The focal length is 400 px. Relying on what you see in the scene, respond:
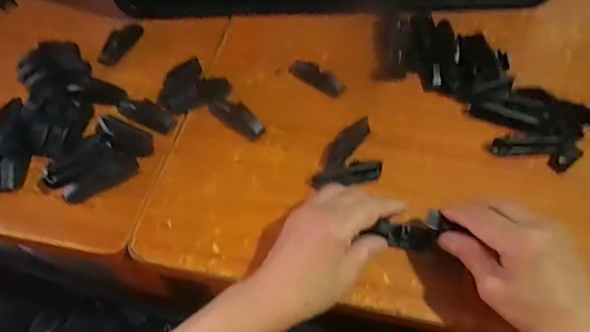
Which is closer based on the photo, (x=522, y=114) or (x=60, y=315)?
(x=522, y=114)

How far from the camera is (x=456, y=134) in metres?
0.45

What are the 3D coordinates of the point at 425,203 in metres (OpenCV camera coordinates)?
(0.128, 0.037, 0.397)

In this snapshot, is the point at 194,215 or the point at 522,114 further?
the point at 522,114

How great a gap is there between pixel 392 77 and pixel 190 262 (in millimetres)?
321

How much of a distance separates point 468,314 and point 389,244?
0.276 feet

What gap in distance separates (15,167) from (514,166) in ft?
1.70

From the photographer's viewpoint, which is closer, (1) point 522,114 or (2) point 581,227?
(2) point 581,227

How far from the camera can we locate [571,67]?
512 mm

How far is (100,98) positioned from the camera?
0.47 m

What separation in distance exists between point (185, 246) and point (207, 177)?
0.08 meters

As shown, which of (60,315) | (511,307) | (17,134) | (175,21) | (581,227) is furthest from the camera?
(60,315)

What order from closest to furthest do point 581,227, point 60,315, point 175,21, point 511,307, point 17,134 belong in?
point 511,307 < point 581,227 < point 17,134 < point 175,21 < point 60,315

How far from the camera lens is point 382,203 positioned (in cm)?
34.1

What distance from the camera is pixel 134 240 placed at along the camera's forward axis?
37.8 cm

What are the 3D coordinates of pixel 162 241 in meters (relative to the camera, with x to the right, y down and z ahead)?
(-0.125, 0.071, 0.379)

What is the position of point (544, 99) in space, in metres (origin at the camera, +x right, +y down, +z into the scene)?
(0.289, -0.077, 0.468)

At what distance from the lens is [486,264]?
1.028 feet

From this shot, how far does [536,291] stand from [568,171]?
207 millimetres

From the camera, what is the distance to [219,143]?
439mm

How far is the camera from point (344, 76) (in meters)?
0.50

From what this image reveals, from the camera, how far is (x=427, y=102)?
0.48m

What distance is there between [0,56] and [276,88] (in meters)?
0.39
